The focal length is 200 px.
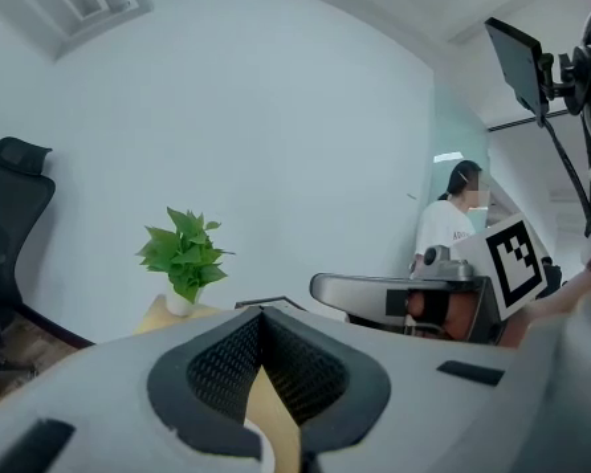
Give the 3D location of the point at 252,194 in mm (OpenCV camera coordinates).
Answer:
(-197, -196, 894)

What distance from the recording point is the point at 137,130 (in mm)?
668

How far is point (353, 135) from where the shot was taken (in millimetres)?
1009

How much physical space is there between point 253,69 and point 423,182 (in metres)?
1.239

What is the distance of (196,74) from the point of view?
705mm

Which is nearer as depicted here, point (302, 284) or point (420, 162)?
point (302, 284)

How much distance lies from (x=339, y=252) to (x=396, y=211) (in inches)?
17.72

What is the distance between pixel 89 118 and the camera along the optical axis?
1.843ft

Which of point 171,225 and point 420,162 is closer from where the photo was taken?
point 171,225

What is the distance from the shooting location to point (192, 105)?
0.732 metres

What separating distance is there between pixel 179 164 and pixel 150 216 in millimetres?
279

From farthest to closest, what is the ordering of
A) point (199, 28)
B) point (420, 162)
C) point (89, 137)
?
point (420, 162), point (199, 28), point (89, 137)

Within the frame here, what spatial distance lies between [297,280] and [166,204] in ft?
2.433

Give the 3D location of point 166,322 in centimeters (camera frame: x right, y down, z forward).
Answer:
(-31.0, 22.6, 42.1)

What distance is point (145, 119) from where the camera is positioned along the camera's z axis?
0.671 m

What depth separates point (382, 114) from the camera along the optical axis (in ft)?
3.452

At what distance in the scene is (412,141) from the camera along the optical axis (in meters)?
1.152

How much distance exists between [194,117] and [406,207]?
129.8 cm

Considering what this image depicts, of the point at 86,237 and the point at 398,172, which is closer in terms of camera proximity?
the point at 86,237

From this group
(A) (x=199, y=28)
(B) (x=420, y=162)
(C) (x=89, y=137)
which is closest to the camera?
(C) (x=89, y=137)

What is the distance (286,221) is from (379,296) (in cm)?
83.9

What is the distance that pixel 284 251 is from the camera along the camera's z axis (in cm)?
98.8

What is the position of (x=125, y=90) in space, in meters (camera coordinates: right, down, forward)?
(-0.818, -0.708, 0.600)
